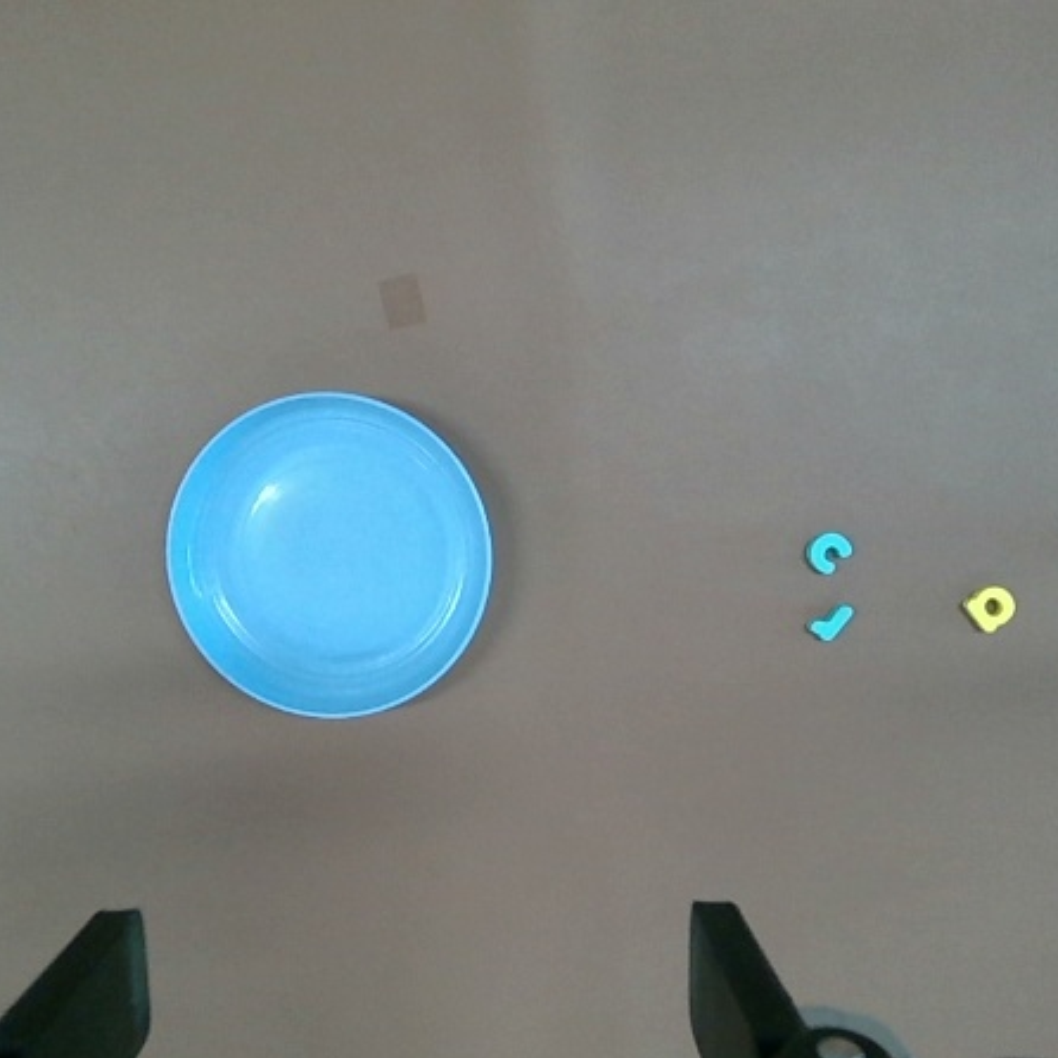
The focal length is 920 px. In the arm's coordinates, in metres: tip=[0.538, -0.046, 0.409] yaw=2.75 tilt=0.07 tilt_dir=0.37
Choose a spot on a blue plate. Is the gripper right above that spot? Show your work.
Blue plate: at (328, 527)
Spot straight below the gripper: (501, 586)
Error right in the image ≈ -0.106 m
Error up in the image ≈ 0.039 m
Image right, in the arm's axes = (cos(yaw), sin(yaw)) = (cos(2.75), sin(2.75)) = (-0.924, 0.382)
Image up, in the arm's axes = (-sin(yaw), cos(yaw)) = (-0.382, -0.924)
Move = error right × image right + error up × image up = -0.106 × (-0.924, 0.382) + 0.039 × (-0.382, -0.924) = (0.083, -0.077) m
Goal = tip + move = (0.538, -0.046) + (0.083, -0.077) = (0.621, -0.123) m
Distance to move = √(0.083² + (-0.077)²) = 0.113 m
Lined up (within 0.02 m)? 0.113 ≥ 0.02, so no
